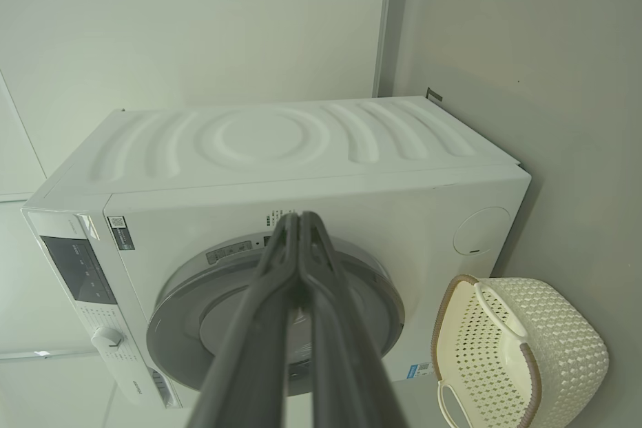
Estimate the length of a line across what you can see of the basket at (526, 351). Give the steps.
Actual size ≈ 30.2 cm
Edges: (432, 351), (606, 351)
Apparent size = 606 - 432 = 174 px
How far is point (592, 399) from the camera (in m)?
0.478
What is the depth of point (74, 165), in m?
0.561
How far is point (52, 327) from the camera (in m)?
1.301
